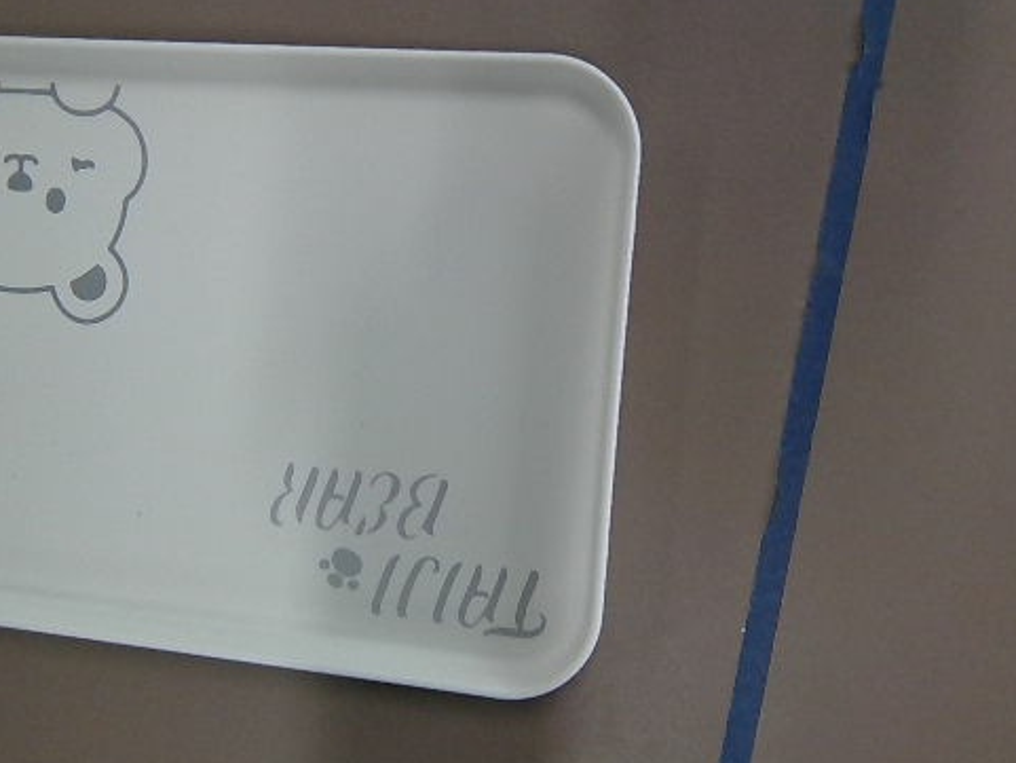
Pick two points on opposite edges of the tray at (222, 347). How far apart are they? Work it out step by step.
Physical size ≈ 22.3 cm
Opposite edges: (210, 653), (239, 47)
Size in pixels = √((239 - 210)² + (653 - 47)²) = 607 px
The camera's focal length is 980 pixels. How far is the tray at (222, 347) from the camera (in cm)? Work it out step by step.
Depth = focal length · physical size / size in pixels = 980 · 22.3 / 607 = 36.0 cm
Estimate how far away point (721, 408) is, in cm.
33.5
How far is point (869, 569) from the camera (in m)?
0.330
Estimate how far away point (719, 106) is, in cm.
33.2
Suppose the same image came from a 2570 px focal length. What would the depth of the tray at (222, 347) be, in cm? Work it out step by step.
Depth = focal length · physical size / size in pixels = 2570 · 22.3 / 607 = 94.4 cm
